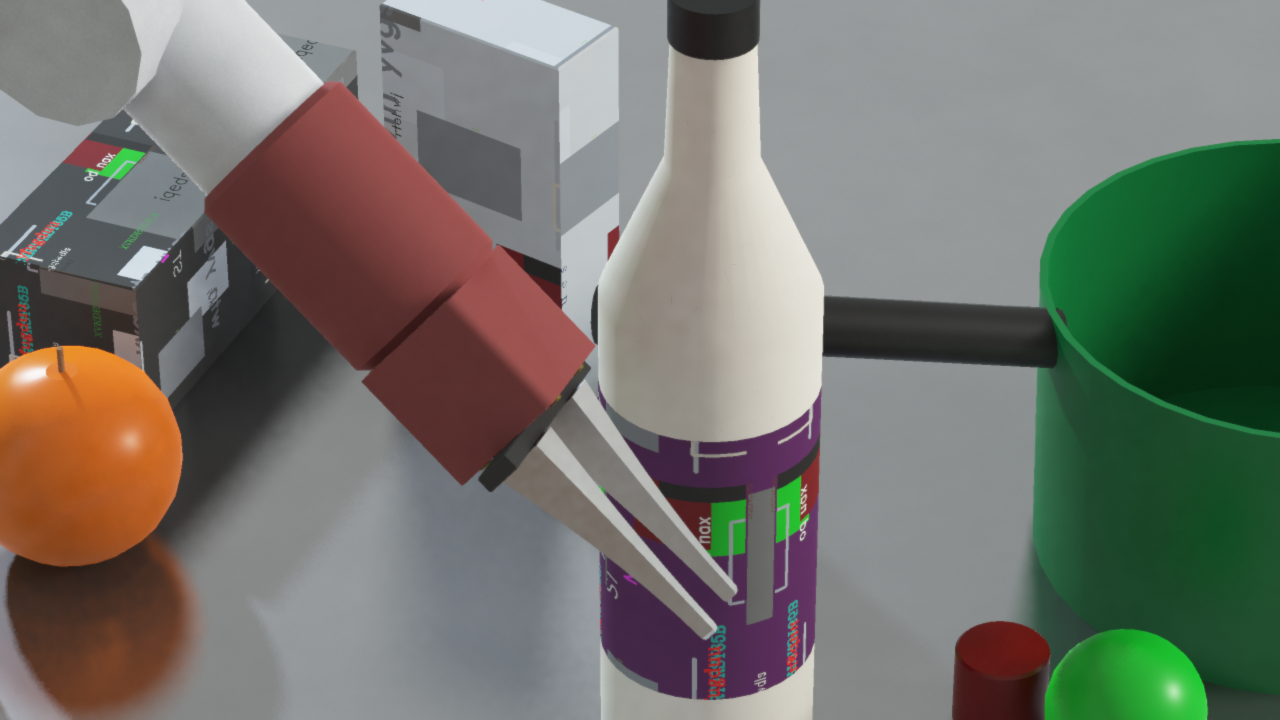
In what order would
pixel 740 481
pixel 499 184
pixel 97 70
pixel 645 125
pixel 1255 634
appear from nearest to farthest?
pixel 97 70, pixel 740 481, pixel 1255 634, pixel 499 184, pixel 645 125

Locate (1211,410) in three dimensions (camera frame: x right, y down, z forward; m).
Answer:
(0.224, 0.020, 1.767)

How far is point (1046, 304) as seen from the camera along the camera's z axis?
1629 mm

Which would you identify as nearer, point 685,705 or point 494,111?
point 685,705

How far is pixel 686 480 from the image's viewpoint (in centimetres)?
150.9

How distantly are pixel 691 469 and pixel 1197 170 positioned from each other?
310 mm

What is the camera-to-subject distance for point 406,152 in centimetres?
140.9

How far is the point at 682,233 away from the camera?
4.833 feet

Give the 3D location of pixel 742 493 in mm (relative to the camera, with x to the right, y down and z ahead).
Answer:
(34, 45, 1513)

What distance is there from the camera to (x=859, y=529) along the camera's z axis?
5.609 ft

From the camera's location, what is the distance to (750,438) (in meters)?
1.501

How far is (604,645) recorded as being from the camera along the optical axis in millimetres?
1582

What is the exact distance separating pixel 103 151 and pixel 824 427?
309 millimetres

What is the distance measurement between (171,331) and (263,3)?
1.047ft

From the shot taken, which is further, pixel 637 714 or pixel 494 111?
pixel 494 111

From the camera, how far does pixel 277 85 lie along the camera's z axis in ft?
4.563

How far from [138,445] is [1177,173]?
0.408 metres
